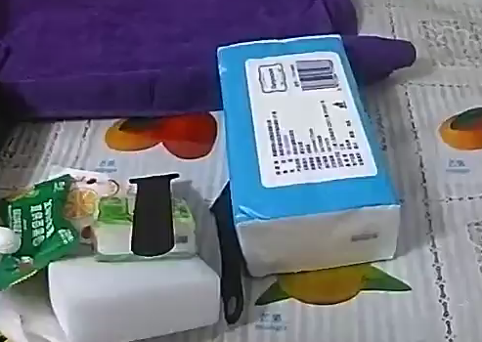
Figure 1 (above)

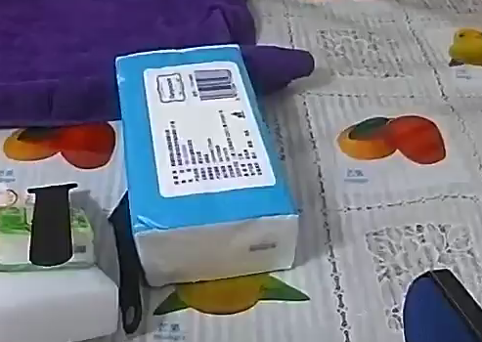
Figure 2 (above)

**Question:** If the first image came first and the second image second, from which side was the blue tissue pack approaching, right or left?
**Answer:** right

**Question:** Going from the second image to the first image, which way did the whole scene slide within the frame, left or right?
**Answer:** right

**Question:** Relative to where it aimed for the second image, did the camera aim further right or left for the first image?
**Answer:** left

